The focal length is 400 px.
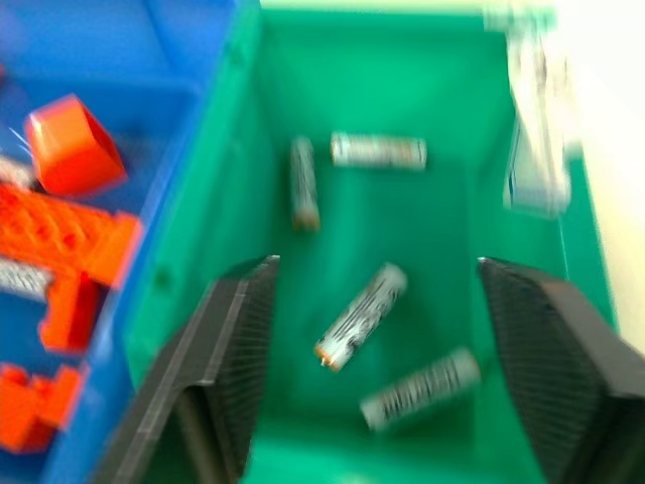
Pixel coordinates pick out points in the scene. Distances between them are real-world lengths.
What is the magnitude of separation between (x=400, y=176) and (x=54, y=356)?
209mm

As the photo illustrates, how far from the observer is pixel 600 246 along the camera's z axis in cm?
11.9

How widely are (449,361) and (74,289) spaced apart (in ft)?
0.60

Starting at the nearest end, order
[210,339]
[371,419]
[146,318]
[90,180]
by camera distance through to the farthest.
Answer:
[210,339] → [146,318] → [371,419] → [90,180]

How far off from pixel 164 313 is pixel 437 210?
16.6 centimetres

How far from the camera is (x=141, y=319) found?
0.380 feet

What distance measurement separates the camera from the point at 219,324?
0.07 metres

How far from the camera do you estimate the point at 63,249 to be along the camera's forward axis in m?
0.20

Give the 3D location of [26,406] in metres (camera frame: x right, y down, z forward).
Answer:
(-0.121, 0.069, 0.163)

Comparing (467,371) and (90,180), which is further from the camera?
(90,180)

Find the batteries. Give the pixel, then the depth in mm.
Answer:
(361, 314), 195 mm

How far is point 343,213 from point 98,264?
0.13 meters

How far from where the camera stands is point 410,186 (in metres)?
0.24

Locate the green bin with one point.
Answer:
(403, 80)

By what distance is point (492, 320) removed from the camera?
9.3cm

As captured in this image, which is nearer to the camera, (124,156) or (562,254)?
(562,254)

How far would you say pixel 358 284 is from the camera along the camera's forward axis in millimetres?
214

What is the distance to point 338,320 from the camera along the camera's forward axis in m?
0.20

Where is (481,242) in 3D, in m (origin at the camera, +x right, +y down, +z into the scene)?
(0.088, 0.000, 0.212)
